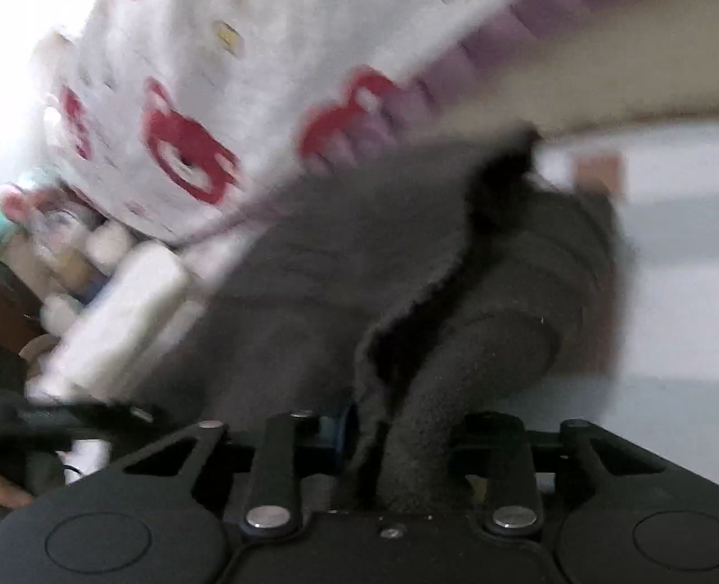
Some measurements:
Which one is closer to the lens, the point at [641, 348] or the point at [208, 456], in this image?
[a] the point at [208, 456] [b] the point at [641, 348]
a
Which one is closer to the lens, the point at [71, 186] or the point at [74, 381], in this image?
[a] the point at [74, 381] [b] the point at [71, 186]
a
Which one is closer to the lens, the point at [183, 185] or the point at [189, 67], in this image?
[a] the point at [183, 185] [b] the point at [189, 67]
b
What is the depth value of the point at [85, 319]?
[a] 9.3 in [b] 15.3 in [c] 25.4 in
c
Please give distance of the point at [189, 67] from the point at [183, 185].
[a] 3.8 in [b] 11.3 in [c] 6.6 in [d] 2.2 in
b
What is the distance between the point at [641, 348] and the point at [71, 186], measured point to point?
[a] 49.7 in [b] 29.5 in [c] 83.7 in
a
